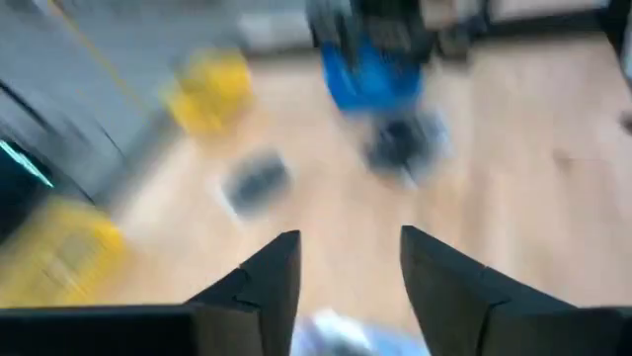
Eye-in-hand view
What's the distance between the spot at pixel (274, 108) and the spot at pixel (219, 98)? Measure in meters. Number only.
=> 0.102
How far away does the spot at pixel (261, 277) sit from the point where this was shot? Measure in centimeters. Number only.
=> 7.0
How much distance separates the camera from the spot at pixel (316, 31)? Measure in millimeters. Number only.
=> 360
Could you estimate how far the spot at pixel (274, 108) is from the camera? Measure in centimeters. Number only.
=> 55.3
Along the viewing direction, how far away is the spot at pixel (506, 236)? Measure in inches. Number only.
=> 12.5
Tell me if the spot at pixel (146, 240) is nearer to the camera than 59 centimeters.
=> Yes
